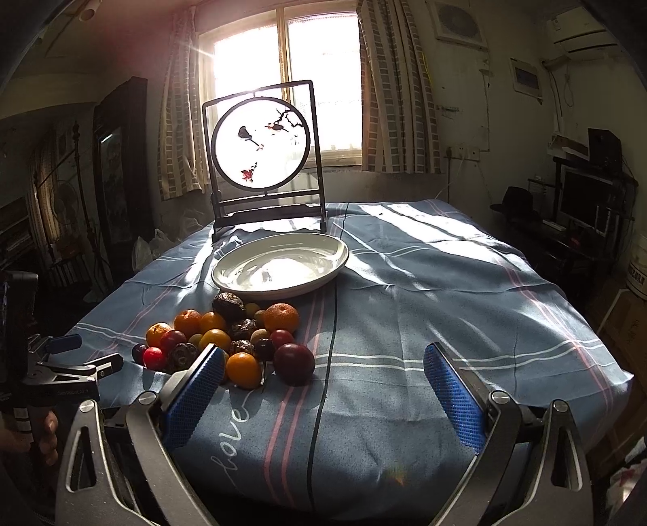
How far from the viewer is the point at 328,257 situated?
489 mm

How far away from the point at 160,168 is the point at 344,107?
3.717 ft

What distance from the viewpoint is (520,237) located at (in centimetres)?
97.2

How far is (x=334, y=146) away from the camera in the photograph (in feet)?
4.317

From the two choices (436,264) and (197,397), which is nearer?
(197,397)

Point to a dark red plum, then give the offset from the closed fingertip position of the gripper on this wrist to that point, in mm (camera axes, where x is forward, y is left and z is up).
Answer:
[294,363], offset (97, 30, -48)

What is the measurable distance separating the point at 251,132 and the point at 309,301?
568 millimetres

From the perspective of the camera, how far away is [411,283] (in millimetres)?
387

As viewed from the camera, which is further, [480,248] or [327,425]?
[480,248]

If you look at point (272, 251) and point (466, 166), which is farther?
point (466, 166)

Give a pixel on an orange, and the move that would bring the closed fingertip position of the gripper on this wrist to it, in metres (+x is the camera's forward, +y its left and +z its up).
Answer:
(242, 370), offset (0.093, 0.081, -0.055)

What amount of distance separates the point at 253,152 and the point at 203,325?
57.4cm

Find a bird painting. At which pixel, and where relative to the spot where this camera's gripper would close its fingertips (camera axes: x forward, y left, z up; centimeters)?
(263, 150), offset (53.7, 18.7, 41.3)

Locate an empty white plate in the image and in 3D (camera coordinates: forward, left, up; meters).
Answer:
[283,267], at (0.474, 0.080, 0.015)

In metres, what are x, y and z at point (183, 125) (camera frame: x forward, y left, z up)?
(1.128, 0.856, 0.911)

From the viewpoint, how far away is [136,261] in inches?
45.27

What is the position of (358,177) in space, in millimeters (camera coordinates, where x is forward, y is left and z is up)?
(1300, -183, 546)

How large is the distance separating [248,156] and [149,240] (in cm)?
136.3

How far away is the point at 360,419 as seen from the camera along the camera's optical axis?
180 mm

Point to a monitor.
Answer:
(582, 202)

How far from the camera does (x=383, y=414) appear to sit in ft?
0.597

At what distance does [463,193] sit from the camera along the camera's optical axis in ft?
4.068
